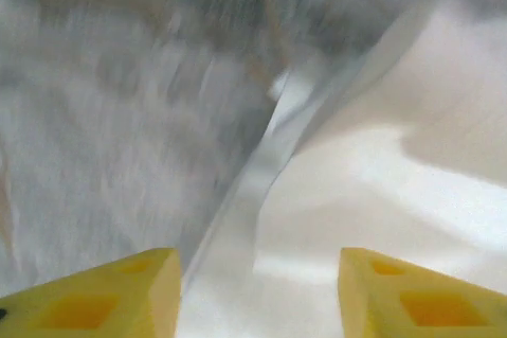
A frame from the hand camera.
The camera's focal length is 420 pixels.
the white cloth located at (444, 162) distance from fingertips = 10 cm.
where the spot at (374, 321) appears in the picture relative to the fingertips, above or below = Below.
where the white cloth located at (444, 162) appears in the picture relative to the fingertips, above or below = Above.
